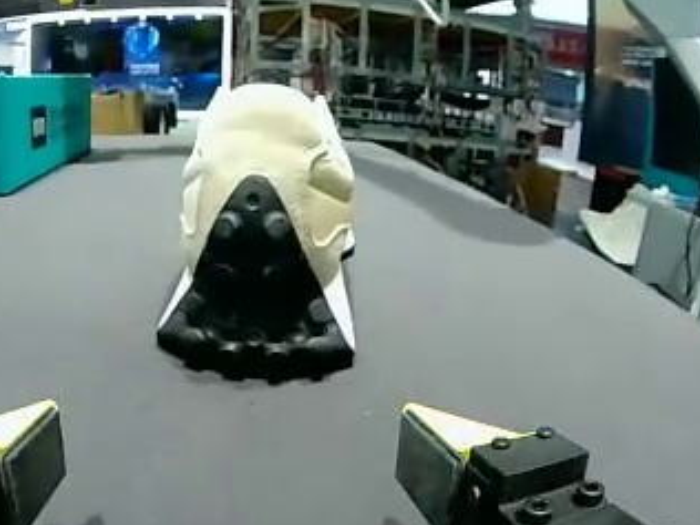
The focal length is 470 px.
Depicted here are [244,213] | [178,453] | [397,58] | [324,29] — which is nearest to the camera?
[178,453]

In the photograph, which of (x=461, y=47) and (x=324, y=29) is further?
(x=461, y=47)

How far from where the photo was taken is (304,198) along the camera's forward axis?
183 millimetres

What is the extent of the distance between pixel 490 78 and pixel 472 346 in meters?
2.912

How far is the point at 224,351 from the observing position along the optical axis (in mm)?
187

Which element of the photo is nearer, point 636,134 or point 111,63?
point 636,134

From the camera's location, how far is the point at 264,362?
0.190 m

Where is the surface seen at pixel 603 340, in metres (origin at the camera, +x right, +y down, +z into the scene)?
(0.162, 0.048, 0.262)

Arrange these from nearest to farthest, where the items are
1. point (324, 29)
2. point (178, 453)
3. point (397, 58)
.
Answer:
point (178, 453), point (324, 29), point (397, 58)

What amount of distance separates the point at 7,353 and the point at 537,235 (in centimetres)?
46.6

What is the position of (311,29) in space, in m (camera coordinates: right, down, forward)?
(-0.163, -1.224, 2.261)

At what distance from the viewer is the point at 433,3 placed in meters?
2.468

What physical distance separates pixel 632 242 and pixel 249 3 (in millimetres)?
2252

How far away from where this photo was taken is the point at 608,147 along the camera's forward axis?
350.4 centimetres

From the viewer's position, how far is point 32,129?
0.467 meters

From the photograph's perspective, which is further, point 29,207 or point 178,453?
point 29,207

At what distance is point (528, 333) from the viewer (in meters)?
0.264

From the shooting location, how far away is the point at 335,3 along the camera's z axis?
2191mm

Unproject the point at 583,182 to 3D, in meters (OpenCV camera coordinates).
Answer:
(2.209, -0.696, 3.942)

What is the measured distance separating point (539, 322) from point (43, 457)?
0.892 ft

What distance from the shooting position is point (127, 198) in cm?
44.9

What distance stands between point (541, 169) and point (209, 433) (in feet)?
10.976

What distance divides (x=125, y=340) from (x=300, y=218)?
10.8 cm
